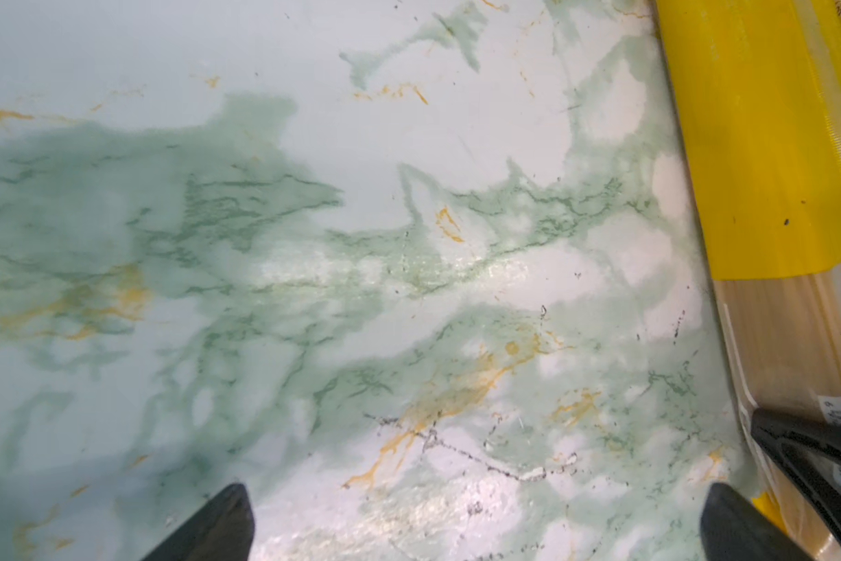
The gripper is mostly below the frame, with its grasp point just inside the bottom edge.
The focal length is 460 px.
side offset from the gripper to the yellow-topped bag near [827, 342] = 14 cm right
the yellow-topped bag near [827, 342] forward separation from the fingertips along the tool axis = 8 cm
